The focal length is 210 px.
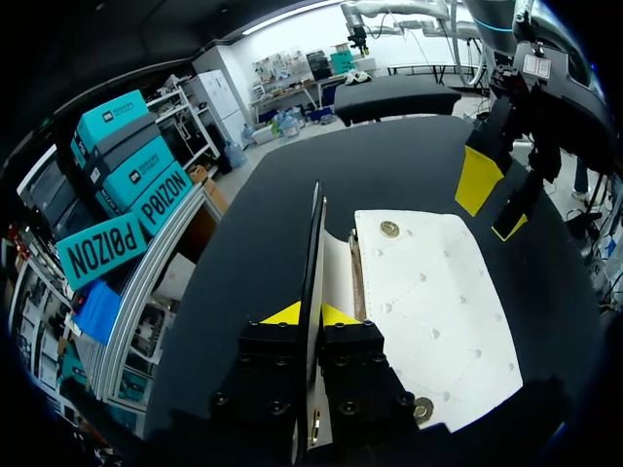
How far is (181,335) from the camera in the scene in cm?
26.6

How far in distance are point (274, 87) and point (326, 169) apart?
5354mm

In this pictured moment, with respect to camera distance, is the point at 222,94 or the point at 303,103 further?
the point at 303,103

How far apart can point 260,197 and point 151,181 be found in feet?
1.873

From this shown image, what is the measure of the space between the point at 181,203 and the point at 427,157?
90.2 cm

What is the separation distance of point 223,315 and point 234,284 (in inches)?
2.21

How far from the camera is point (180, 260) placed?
1011 mm

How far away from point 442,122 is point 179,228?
3.370 feet

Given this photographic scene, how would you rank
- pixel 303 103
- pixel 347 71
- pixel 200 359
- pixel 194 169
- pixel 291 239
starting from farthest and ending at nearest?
pixel 303 103 → pixel 347 71 → pixel 194 169 → pixel 291 239 → pixel 200 359

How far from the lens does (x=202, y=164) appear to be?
3476 mm

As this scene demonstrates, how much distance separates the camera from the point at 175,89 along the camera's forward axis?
257.0 cm

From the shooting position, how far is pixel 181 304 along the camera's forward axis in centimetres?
31.9

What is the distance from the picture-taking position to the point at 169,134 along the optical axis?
2.593 m

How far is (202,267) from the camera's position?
1.220ft

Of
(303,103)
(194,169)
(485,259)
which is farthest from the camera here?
(303,103)

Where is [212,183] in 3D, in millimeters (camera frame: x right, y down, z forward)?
(-550, -273, 1041)

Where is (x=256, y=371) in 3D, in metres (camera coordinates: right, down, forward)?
(-0.021, 0.054, 0.065)

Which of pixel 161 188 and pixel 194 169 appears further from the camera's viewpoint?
pixel 194 169

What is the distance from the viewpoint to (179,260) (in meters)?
1.003

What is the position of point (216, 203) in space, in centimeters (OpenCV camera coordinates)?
(-51.2, -15.3, 103.2)

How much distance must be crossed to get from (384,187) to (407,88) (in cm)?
109.9

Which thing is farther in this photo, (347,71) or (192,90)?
(347,71)

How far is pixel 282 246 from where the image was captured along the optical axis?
1.092 ft
